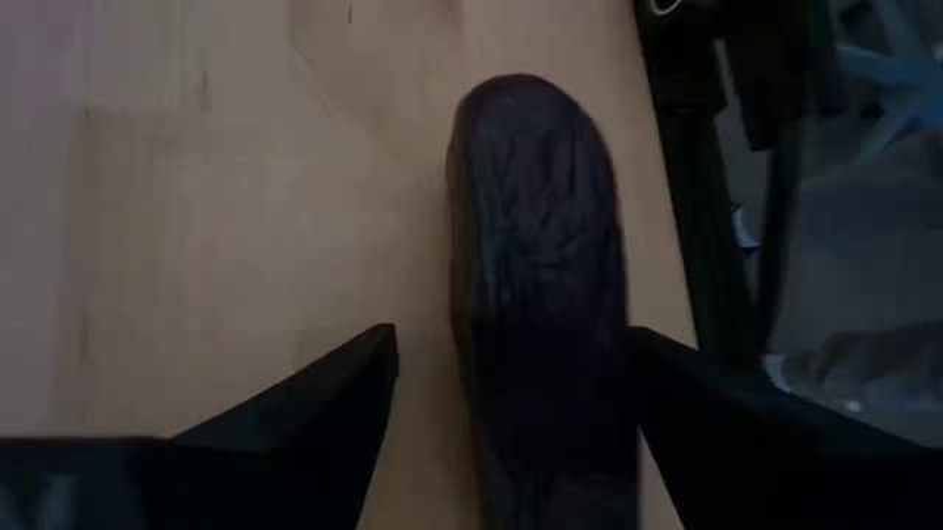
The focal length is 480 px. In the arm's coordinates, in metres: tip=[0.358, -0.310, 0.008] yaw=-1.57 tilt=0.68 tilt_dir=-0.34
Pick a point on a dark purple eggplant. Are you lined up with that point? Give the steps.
Dark purple eggplant: at (538, 280)
Where the gripper would land, going straight down: (519, 353)
Gap right in the image ≈ -0.004 m
Gap up in the image ≈ 0.012 m
Image right, in the arm's axes = (cos(yaw), sin(yaw)) = (cos(-1.57), sin(-1.57)) = (0.001, -1.000)
Image up, in the arm's axes = (-sin(yaw), cos(yaw)) = (1.000, 0.001)
Move = gap right × image right + gap up × image up = -0.004 × (0.001, -1.000) + 0.012 × (1.000, 0.001) = (0.012, 0.004) m
Target = tip + move = (0.358, -0.310) + (0.012, 0.004) = (0.370, -0.306) m
Distance to move = √(0.012² + 0.004²) = 0.013 m
Lined up (within 0.02 m)? 0.013 < 0.02, so yes
